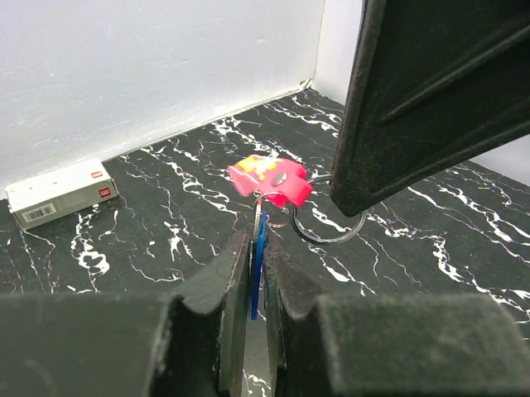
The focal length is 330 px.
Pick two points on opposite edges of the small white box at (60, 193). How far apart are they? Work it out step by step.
Physical size ~ 5.9 cm
Edge pixels: (53, 171), (68, 214)
Apparent size = sqrt((68 - 53)**2 + (214 - 171)**2) = 46 px
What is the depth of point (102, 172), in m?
0.416
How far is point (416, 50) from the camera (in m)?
0.091
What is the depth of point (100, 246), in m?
0.366
